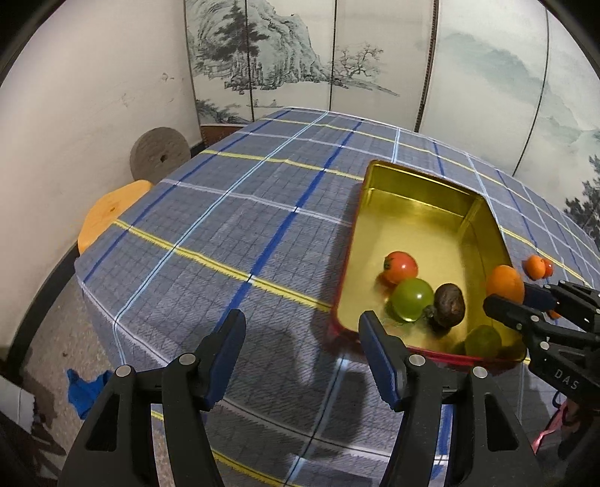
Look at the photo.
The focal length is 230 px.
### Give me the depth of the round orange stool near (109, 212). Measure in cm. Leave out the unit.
53.3

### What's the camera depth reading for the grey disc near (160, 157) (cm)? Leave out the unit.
120.1

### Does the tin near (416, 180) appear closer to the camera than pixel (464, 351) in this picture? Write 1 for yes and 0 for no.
0

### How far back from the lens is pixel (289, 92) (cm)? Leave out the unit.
103.7

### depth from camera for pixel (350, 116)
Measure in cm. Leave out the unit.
55.8

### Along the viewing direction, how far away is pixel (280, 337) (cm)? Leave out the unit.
17.5

